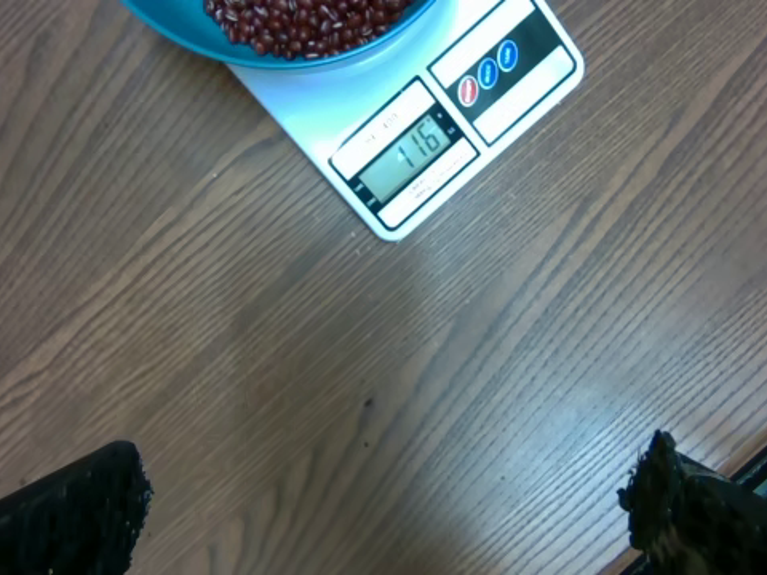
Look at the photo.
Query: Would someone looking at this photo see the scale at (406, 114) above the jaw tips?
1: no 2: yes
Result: 2
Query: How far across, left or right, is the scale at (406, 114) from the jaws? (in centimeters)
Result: 0.4cm to the right
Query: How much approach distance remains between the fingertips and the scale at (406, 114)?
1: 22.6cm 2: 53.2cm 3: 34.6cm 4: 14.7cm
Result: 1
